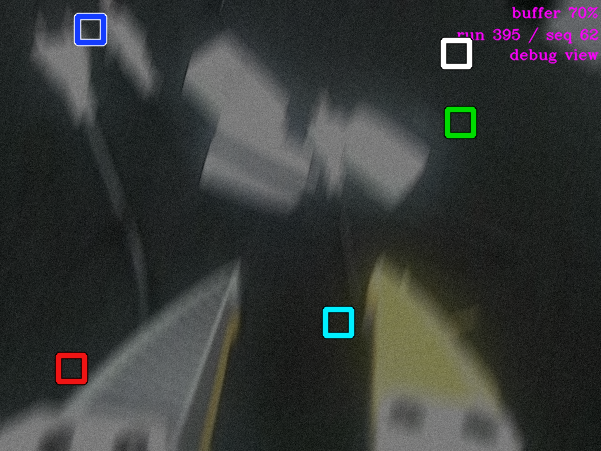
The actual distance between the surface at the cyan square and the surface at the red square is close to 11.2 cm.
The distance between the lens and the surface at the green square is 27.8 cm.
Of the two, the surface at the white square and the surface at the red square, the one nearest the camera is the surface at the red square.
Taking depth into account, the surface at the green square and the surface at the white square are 6.1 cm apart.
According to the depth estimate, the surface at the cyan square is 20.0 cm from the camera.
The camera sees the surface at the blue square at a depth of 21.9 cm.
